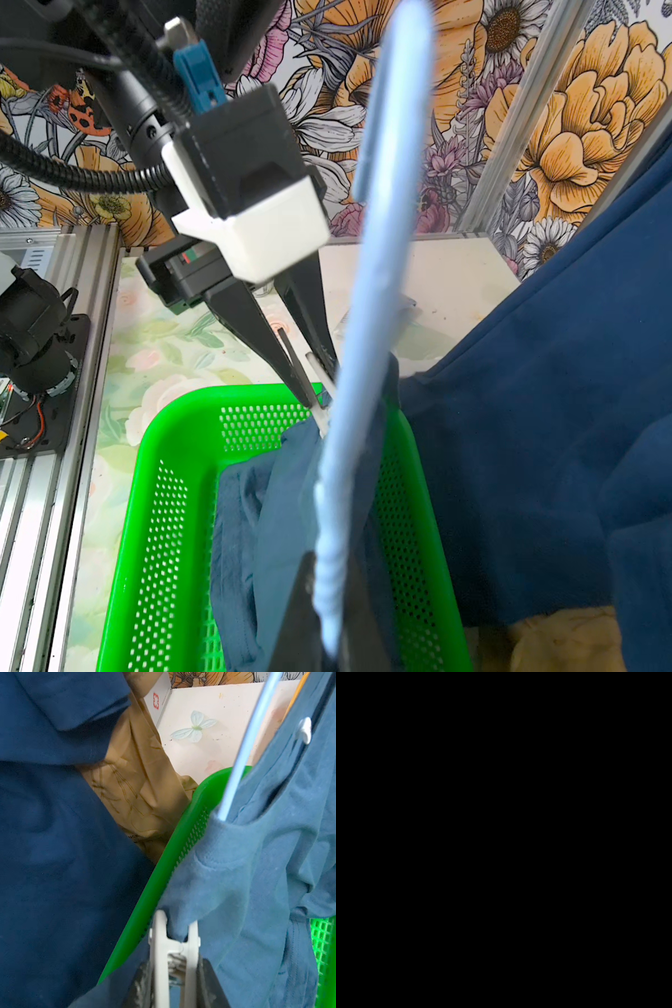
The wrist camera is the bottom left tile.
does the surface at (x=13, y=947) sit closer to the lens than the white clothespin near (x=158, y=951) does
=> No.
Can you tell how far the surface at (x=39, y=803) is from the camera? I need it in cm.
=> 22.3 cm.
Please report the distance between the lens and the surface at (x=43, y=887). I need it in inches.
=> 11.1 in.
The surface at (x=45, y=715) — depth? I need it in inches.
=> 6.1 in.
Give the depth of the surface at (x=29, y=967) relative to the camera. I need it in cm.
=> 28.0 cm.
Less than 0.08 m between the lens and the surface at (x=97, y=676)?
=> No.
